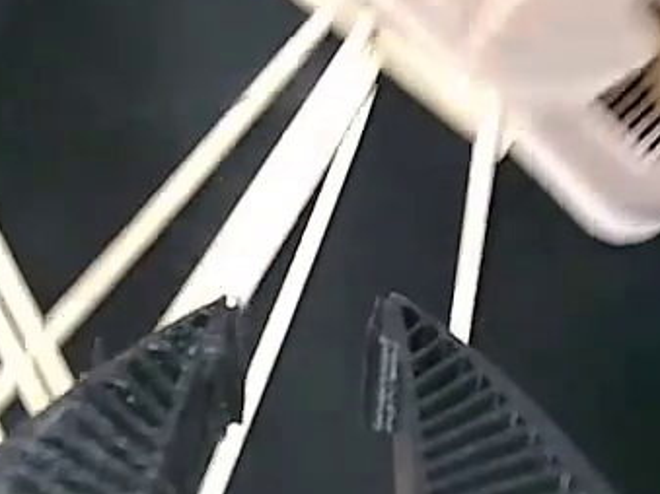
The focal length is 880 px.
- range to the point at column 257, row 294: 0.275 m.
- depth at the point at column 306, row 489: 0.276 m.
- the point at column 376, row 10 camera distance: 0.274 m.
- farther from lens, the point at column 164, row 162 or the point at column 516, row 47: The point at column 164, row 162.
- the point at column 376, row 10 to the point at column 257, row 294 straight line: 0.097 m.
- depth of the point at column 41, row 135: 0.270 m.
- the point at column 306, row 489 ↔ the point at column 41, row 135 distance: 0.136 m.
